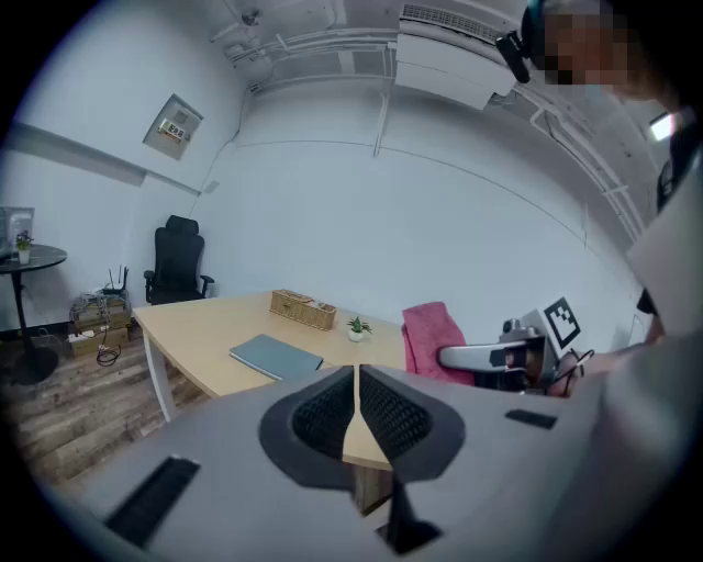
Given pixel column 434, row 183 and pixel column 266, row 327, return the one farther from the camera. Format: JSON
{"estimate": "pixel column 434, row 183"}
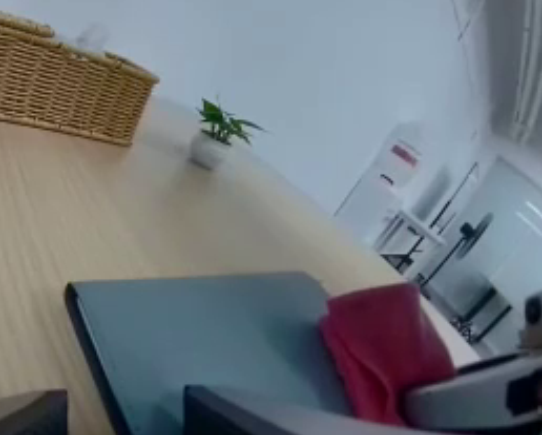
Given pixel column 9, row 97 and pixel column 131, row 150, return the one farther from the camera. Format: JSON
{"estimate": "pixel column 131, row 150"}
